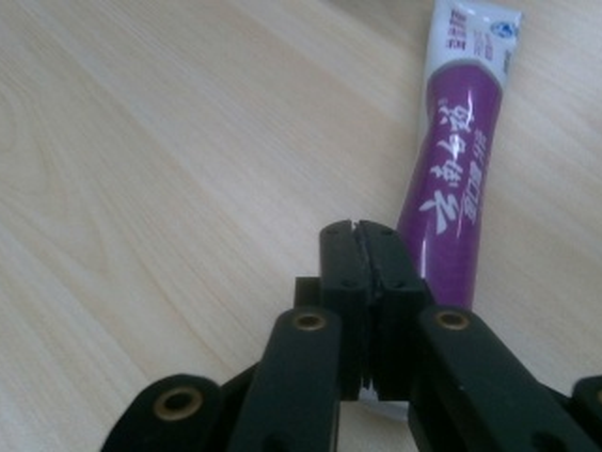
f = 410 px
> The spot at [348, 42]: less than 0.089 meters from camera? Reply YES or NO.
NO.
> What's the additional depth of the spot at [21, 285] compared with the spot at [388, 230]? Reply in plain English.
Around 0.051 meters, I think.
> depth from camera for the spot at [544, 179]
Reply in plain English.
The camera is 0.162 meters from the spot at [544, 179].
